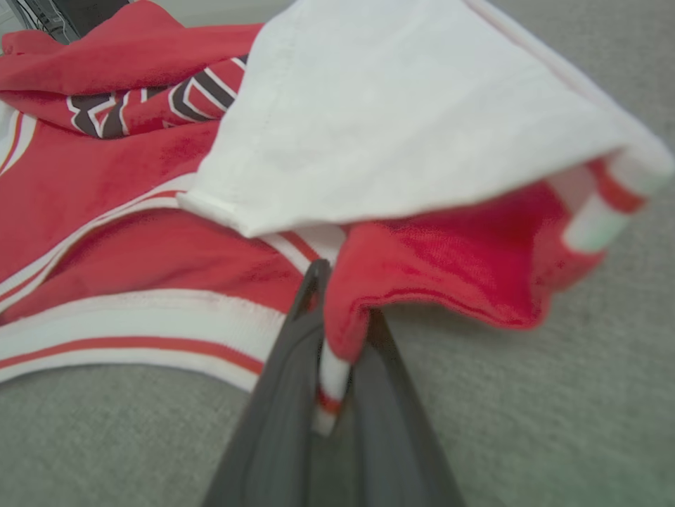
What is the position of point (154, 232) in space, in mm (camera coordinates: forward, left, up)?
(118, 63, 7)

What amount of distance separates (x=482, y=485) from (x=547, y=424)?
1.7 centimetres

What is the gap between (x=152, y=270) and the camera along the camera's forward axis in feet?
0.35

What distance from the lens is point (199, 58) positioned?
0.16 m

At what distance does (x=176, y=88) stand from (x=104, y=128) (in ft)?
0.15

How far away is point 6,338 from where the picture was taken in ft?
0.36

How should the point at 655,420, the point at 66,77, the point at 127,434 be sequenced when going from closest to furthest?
the point at 655,420, the point at 127,434, the point at 66,77

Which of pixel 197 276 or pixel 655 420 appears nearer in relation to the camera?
pixel 655 420

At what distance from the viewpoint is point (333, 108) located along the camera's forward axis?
11.4cm

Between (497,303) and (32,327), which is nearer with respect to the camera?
(497,303)

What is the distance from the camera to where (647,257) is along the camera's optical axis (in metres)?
0.08

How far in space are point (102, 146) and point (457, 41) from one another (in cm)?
16.0

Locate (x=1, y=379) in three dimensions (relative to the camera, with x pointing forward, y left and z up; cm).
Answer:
(10.3, 10.4, -3.9)

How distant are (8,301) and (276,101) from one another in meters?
0.12

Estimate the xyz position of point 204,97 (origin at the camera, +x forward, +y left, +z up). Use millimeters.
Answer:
(141, 55, 64)

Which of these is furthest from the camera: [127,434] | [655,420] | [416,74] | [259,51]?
[259,51]

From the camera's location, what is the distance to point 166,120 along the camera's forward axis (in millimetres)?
152

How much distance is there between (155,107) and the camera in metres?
0.15

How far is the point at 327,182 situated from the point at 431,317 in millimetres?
48

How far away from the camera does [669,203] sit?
86 mm

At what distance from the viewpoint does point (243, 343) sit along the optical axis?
9.0 centimetres

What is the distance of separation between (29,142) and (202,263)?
0.533ft

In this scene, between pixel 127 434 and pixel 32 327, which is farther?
pixel 32 327
